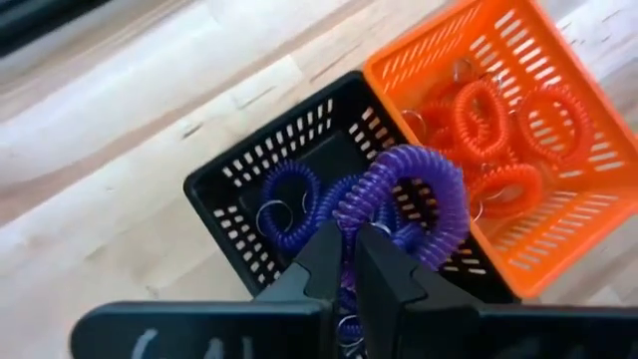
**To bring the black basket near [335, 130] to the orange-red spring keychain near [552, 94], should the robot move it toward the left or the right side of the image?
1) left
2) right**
2

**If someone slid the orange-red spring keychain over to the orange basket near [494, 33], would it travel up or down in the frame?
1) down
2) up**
2

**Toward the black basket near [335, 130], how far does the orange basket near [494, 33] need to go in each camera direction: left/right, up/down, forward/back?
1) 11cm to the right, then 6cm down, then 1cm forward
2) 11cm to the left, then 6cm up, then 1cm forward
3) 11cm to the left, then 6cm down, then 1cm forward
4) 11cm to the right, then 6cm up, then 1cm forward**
3

